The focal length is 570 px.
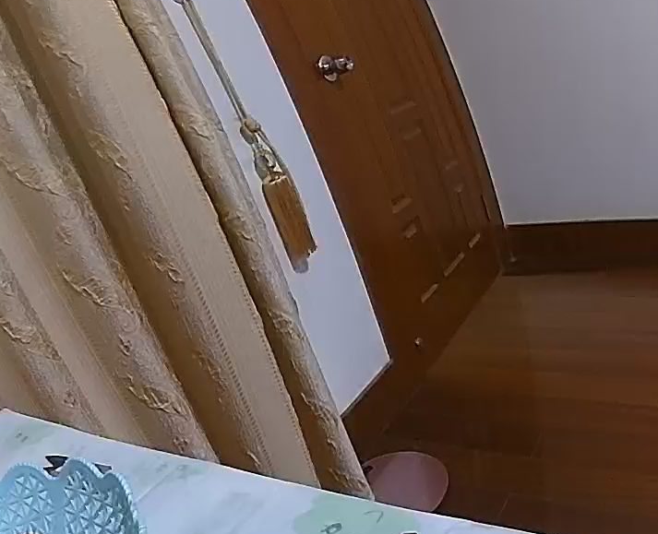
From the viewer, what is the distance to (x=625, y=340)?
63.35 inches

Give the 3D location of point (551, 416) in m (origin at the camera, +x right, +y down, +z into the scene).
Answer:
(0.608, 0.363, 1.406)

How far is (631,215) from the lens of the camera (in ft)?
6.55

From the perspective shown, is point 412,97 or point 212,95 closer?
point 212,95

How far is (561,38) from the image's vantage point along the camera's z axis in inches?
73.88

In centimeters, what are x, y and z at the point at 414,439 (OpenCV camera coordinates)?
(24.5, 46.0, 149.8)

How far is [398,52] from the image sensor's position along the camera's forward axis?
183.4 centimetres

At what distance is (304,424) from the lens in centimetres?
106.3

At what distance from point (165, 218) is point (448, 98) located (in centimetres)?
152.5

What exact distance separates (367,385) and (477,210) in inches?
38.52

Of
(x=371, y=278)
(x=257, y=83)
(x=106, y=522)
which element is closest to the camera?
(x=106, y=522)

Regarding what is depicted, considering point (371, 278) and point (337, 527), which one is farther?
point (371, 278)

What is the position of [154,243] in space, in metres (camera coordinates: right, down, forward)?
(-0.266, -0.042, 0.851)

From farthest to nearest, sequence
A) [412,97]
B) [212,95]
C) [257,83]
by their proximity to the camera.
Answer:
[412,97], [257,83], [212,95]

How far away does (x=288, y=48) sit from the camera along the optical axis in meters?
1.39

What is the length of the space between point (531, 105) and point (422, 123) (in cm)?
52.7

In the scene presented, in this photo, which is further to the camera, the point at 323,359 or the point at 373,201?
the point at 373,201

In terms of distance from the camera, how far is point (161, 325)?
0.89 m

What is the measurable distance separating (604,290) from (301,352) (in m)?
1.42

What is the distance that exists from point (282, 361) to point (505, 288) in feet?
4.74

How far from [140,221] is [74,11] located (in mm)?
367

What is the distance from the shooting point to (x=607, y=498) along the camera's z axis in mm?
1080

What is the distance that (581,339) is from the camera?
1.69 metres
